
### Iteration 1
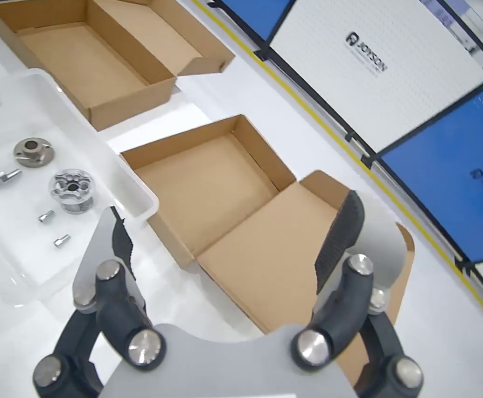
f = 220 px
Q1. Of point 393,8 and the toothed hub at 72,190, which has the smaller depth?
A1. The toothed hub at 72,190.

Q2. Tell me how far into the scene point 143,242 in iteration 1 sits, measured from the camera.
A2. Roughly 0.38 m.

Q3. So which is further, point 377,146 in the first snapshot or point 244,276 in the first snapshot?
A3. Point 377,146 in the first snapshot.


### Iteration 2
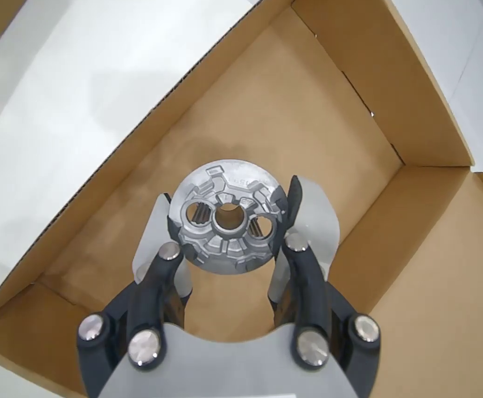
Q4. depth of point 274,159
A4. Roughly 0.21 m.

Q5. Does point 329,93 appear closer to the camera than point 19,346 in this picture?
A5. No.

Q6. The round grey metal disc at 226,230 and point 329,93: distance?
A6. Roughly 0.18 m.

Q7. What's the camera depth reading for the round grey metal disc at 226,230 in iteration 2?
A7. Roughly 0.11 m.

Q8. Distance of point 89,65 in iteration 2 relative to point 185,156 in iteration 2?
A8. Roughly 0.10 m.

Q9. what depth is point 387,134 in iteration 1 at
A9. Roughly 1.75 m.

